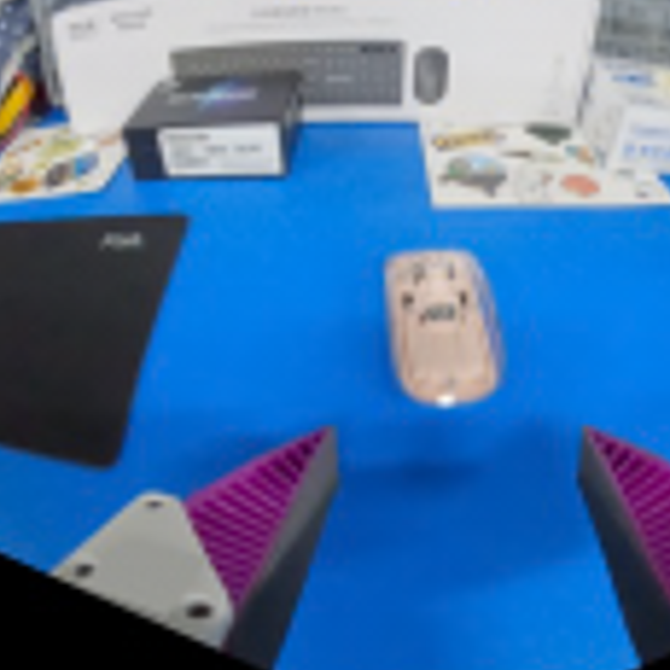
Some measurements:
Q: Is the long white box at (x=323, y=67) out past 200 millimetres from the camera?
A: yes
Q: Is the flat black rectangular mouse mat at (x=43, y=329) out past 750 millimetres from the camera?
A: no
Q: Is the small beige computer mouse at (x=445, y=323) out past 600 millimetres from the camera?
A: no
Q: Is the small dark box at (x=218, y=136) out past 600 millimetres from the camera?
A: no
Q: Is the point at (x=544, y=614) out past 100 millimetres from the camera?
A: yes
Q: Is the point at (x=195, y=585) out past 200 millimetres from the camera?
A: no
